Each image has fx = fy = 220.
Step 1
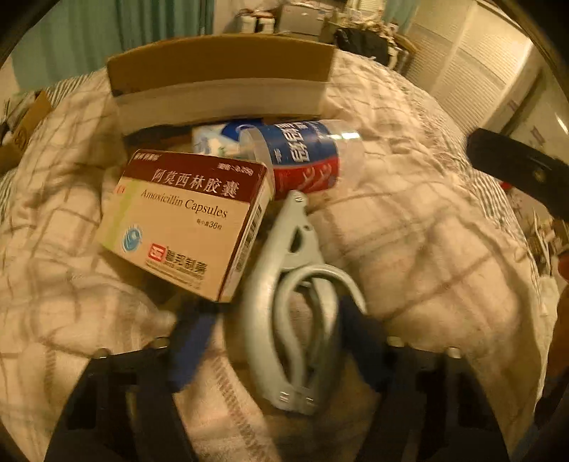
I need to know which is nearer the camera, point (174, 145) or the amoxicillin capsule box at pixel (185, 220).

the amoxicillin capsule box at pixel (185, 220)

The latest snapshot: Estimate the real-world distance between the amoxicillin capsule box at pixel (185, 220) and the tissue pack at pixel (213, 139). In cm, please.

10.6 centimetres

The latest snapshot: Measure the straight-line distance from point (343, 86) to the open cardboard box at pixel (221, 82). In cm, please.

28.3 centimetres

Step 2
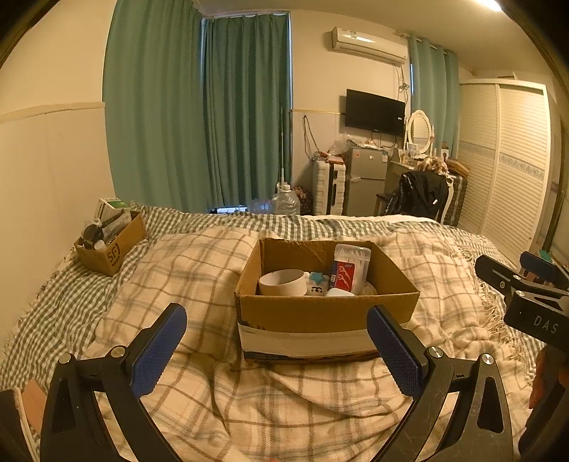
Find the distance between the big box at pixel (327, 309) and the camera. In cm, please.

21.5 centimetres

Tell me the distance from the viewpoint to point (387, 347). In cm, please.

8.1 centimetres

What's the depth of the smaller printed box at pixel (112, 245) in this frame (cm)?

46.4 centimetres

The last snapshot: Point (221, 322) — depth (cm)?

31.3 centimetres

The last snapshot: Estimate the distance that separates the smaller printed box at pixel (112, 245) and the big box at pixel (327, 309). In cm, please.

55.1 centimetres

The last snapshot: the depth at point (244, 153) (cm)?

224.5 centimetres

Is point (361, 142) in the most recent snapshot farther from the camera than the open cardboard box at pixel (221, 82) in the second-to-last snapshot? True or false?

true

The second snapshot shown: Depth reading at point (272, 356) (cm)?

24.5 centimetres

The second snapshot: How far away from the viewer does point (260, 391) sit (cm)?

23.0 centimetres

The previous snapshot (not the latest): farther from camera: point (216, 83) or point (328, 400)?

point (216, 83)

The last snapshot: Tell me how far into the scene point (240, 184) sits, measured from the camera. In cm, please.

242.8 centimetres

